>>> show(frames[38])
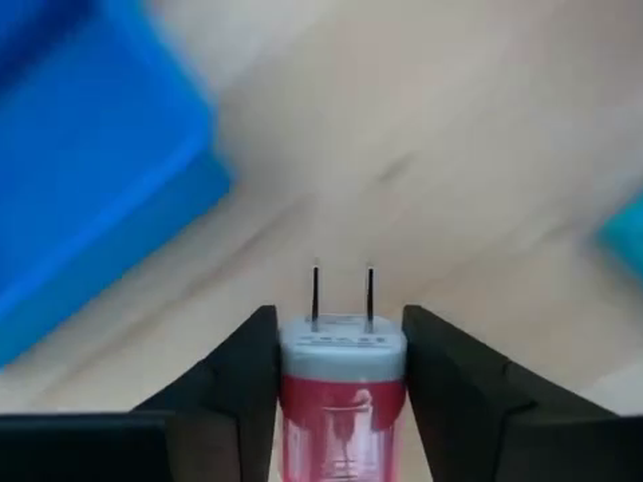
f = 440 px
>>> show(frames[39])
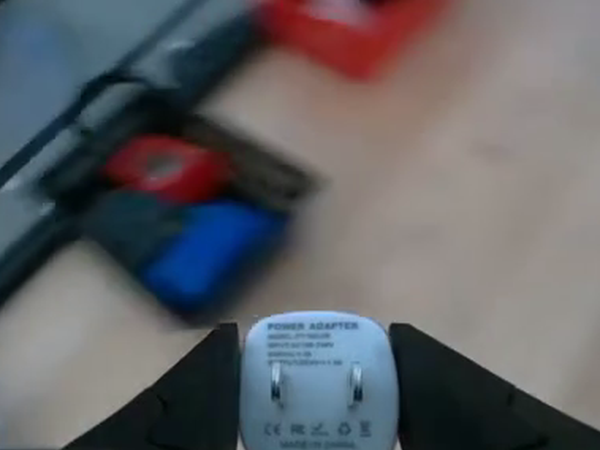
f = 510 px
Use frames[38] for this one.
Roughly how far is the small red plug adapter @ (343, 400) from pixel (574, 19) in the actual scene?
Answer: 5.1 inches
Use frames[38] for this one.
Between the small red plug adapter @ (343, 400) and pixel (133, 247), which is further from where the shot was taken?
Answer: pixel (133, 247)
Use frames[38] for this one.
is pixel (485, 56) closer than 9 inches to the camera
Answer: yes
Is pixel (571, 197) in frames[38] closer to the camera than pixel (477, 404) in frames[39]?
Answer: no
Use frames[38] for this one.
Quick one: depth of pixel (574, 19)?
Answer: 5.3 inches
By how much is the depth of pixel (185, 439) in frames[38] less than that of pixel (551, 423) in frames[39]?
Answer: 1.0 inches
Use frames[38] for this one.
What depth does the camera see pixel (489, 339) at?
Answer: 5.1 inches
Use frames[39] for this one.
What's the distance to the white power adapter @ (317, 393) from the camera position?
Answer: 3.5 inches
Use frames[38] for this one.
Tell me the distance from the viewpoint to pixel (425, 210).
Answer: 5.4 inches
